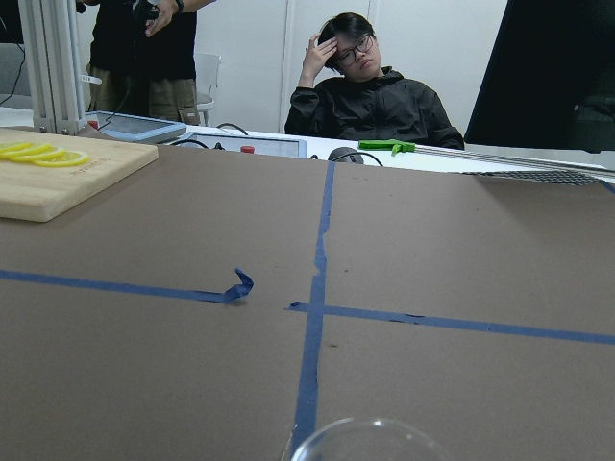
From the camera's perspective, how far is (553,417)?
0.226m

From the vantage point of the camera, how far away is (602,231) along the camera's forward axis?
0.489 meters

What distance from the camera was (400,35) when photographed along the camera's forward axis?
235.4 cm

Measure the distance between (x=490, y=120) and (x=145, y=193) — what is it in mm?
522

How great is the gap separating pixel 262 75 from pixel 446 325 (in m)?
2.376

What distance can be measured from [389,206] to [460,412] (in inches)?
11.88

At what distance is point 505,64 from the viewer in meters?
0.649

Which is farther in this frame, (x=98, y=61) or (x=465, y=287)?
(x=98, y=61)

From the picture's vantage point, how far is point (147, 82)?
1601 mm

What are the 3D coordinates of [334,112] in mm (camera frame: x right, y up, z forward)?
(93, 410, 1567)

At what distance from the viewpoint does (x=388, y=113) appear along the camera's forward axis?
153.8cm

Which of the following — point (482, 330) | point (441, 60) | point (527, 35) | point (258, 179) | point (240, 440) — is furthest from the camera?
point (441, 60)

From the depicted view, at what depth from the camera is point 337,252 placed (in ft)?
1.261

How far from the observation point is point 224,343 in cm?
25.8

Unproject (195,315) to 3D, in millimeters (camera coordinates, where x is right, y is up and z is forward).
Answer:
(-71, -55, 280)

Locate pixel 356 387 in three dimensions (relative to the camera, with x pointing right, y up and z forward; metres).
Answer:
(0.026, -0.084, 0.234)

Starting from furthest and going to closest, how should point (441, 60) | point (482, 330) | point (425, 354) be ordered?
point (441, 60) → point (482, 330) → point (425, 354)

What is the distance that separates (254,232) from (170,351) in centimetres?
17.3

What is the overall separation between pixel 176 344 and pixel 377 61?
60.09 inches

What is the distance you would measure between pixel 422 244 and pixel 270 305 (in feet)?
0.591

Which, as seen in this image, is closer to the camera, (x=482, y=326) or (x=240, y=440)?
(x=240, y=440)

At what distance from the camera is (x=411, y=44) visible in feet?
7.769
